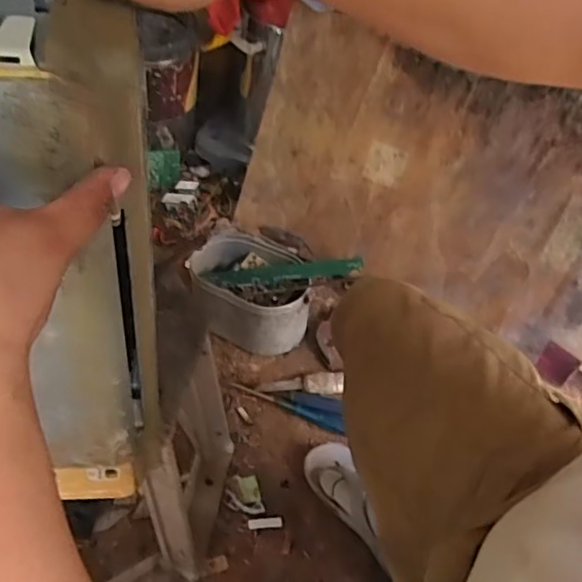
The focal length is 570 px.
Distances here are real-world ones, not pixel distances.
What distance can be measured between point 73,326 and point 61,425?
4.58 inches

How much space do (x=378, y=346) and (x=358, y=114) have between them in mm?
734

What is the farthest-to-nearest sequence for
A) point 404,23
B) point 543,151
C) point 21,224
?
point 543,151, point 404,23, point 21,224

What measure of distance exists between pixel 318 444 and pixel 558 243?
0.567 meters

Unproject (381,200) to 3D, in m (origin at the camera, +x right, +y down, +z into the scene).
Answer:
(0.186, -0.188, 1.198)

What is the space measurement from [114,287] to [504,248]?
3.074ft

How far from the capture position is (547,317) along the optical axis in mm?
1131

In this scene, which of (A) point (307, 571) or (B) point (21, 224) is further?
(A) point (307, 571)

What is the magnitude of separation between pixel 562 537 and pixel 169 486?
469mm

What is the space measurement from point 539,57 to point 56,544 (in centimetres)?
33.5

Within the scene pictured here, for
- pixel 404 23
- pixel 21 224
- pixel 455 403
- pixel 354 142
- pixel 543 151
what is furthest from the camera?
pixel 354 142

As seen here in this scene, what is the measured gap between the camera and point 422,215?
1.162 meters

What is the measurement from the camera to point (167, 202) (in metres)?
1.342

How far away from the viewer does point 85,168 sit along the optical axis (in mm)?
263

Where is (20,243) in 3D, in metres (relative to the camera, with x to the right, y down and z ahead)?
(-0.114, -0.020, 0.231)

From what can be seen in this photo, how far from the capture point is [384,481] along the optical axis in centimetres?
55.7

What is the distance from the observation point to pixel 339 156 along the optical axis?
121.3 centimetres

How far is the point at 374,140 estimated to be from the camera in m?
1.172

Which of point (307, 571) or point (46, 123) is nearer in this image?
point (46, 123)

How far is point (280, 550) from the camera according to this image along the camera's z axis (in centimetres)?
87.0

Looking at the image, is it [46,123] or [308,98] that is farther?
[308,98]

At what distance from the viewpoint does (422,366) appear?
1.744 ft

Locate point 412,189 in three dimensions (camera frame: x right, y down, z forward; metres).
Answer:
(0.240, -0.203, 1.156)
